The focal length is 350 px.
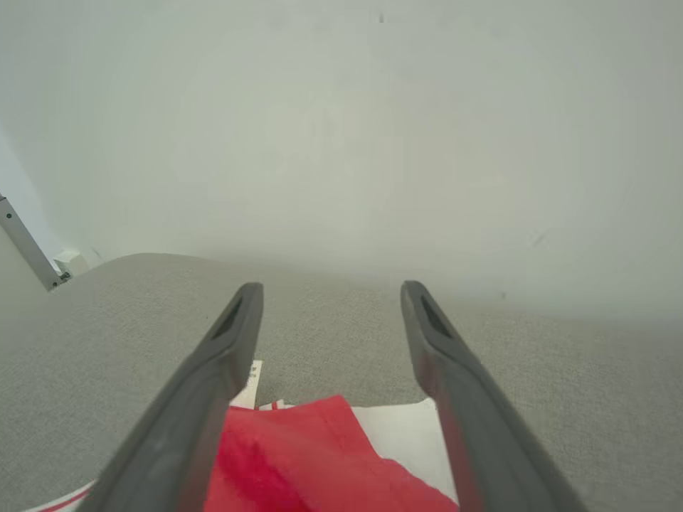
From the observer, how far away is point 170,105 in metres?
0.472

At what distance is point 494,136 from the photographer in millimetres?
342

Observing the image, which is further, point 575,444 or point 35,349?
point 35,349

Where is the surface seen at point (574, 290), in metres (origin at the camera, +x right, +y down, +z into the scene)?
(0.262, 0.039, 0.388)

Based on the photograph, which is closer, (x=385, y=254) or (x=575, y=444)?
(x=575, y=444)

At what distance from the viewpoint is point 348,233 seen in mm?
465

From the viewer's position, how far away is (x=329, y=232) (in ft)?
1.559

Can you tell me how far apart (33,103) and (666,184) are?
0.888m

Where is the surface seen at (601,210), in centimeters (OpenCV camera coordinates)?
(25.7, -4.5, 33.8)

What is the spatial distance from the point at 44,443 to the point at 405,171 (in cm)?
38.2

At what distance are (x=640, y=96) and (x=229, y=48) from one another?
41.6 cm

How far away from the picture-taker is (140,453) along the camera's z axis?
0.058m

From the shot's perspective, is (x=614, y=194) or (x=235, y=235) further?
(x=235, y=235)

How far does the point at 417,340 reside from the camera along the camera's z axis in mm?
87

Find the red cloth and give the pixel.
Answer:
(309, 461)

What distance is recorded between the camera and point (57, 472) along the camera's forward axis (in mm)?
195

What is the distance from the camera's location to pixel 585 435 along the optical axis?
0.204 meters

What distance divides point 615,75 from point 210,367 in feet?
1.235
